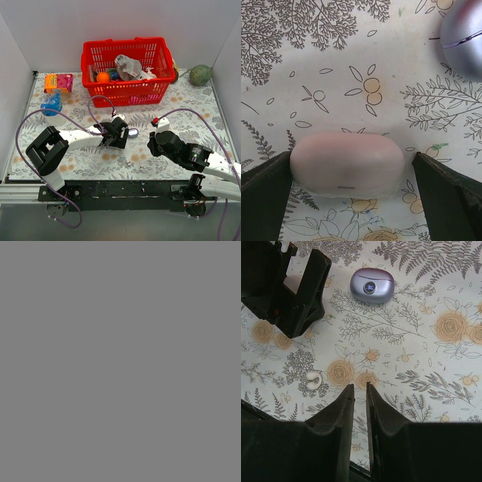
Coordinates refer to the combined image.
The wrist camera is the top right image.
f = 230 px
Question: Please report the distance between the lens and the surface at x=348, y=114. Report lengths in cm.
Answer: 14.3

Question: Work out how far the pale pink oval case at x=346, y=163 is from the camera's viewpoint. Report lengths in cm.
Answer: 12.7

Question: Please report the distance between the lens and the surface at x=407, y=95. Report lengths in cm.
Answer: 14.0

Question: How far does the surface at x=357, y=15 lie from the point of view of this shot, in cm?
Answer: 12.7

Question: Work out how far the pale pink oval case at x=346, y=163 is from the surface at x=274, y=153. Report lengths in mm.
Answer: 53

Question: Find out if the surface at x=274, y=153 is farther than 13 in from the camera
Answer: no

